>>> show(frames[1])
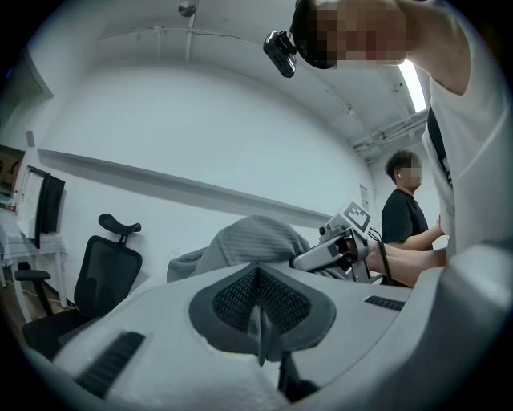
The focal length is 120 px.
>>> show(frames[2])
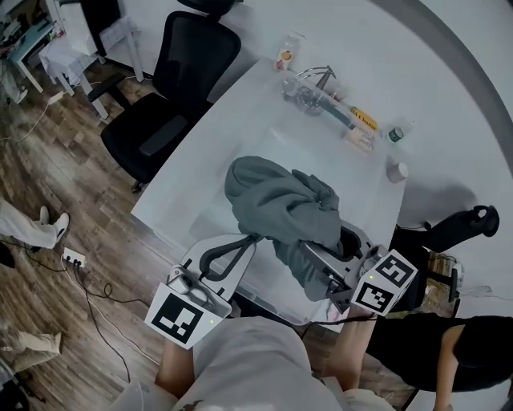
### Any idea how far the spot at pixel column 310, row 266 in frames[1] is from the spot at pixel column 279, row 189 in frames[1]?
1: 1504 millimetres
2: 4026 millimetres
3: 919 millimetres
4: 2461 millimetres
3

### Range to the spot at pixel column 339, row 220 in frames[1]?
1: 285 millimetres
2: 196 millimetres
2

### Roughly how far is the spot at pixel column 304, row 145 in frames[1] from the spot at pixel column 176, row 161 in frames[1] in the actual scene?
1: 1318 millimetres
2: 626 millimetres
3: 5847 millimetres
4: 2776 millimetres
1

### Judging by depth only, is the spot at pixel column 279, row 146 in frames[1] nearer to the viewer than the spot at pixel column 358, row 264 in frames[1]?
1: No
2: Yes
1

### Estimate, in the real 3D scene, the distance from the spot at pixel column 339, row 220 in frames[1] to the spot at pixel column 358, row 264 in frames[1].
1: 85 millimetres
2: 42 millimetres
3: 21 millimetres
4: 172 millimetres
1

